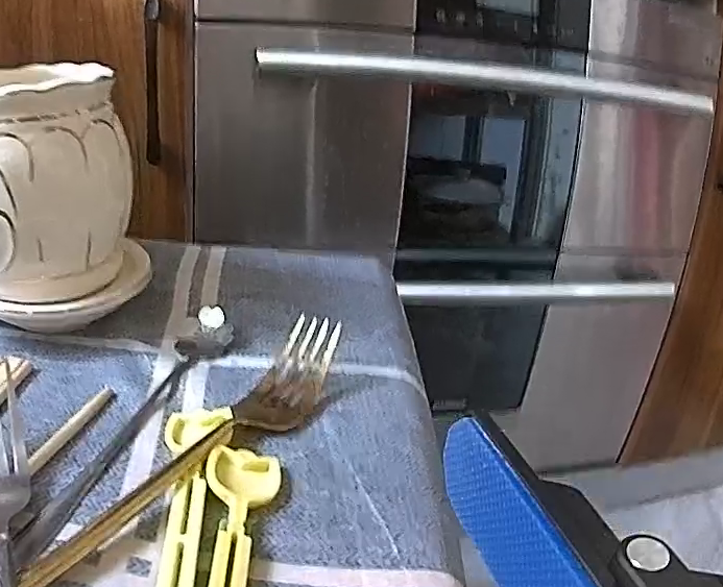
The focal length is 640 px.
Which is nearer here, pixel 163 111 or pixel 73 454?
pixel 73 454

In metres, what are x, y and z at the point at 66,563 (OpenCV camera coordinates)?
(-0.079, 0.080, 0.158)

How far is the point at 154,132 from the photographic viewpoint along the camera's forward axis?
20.95 inches

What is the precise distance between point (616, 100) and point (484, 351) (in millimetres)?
307

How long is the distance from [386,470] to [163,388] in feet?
0.32

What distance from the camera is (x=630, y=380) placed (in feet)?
2.62

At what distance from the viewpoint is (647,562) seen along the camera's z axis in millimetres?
78

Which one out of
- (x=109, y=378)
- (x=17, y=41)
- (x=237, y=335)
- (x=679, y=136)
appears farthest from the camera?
(x=679, y=136)

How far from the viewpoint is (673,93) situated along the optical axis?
597 millimetres

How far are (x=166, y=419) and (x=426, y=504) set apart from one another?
4.03 inches

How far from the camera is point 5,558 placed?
5.93 inches

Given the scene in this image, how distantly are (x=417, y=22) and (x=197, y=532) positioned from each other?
502mm

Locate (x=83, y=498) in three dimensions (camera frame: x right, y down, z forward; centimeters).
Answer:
(-8.7, 6.9, 18.8)

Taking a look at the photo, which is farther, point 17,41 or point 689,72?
point 689,72

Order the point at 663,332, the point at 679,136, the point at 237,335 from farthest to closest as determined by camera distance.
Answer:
the point at 663,332 → the point at 679,136 → the point at 237,335

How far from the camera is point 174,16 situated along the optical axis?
0.50 metres

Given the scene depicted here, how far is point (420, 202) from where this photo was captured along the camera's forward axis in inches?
24.94

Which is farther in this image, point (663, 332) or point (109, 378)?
point (663, 332)

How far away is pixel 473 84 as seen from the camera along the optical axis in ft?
1.79

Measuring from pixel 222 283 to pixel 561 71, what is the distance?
443 mm

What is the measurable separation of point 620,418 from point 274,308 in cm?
66.7

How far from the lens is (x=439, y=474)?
23.0cm

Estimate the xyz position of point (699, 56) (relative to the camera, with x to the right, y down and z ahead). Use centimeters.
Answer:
(40.6, -24.9, 63.0)
